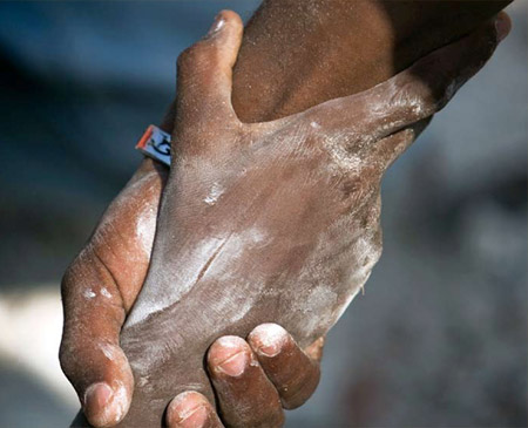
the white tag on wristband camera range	18.4 inches
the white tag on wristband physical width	0.4 inches
